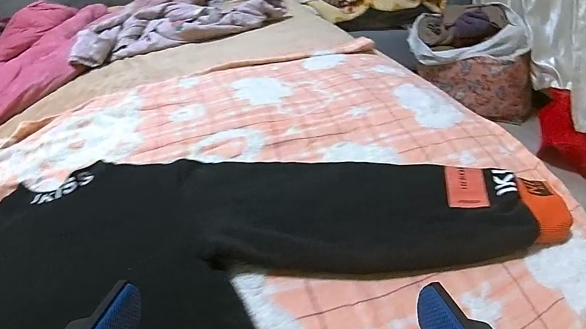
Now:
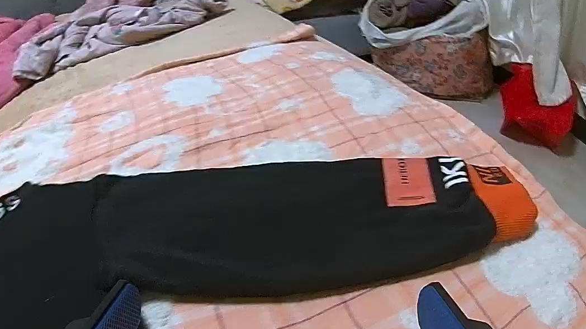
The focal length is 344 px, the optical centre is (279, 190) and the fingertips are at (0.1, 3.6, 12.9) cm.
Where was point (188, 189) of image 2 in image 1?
[275, 178]
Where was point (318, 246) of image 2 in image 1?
[394, 234]
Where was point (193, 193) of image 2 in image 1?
[280, 182]
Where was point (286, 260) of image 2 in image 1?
[368, 243]
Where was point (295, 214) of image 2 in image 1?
[373, 207]
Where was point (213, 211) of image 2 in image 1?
[300, 199]
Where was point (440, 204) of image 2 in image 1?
[493, 207]
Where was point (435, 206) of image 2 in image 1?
[489, 209]
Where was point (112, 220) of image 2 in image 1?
[201, 199]
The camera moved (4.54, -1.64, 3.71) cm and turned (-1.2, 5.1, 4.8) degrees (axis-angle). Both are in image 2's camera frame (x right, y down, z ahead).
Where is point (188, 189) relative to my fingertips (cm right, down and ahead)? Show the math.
In image 1: (275, 178)
Lens distortion: small
With the camera's turn undone = (275, 178) rotated by (1.2, -5.1, -4.8) degrees = (243, 172)
Shift in x = 243 - 188 = 55 px
Pixels from centre = 243 - 279 = -36 px
Depth = (focal length * move right - pixels from centre * move ahead) / shift = (344 * 4.54 - (-36) * 3.71) / 55 = (1561.76 - (-133.56)) / 55 = 1695.32 / 55 = 30.8 cm
Right of the camera: about -8.3 cm
Down from the camera: about -0.1 cm
From the fingertips = (right, down, depth) - fingertips = (-8.3, -0.1, 30.8) - (0.1, 3.6, 12.9) = (-8.4, -3.7, 17.9) cm
Between the fingers? no
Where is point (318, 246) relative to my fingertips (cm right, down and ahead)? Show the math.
In image 1: (394, 234)
Lens distortion: too large to triangulate
Estimated depth: about 24.4 cm
Right of the camera = (x - centre x) * depth / focal length = (318 - 279) * 24.4 / 344 = 2.8 cm
Down from the camera = (y - centre y) * depth / focal length = (246 - 190) * 24.4 / 344 = 4.0 cm
From the fingertips = (right, down, depth) - fingertips = (2.8, 4.0, 24.4) - (0.1, 3.6, 12.9) = (2.7, 0.4, 11.5) cm
Between the fingers? no
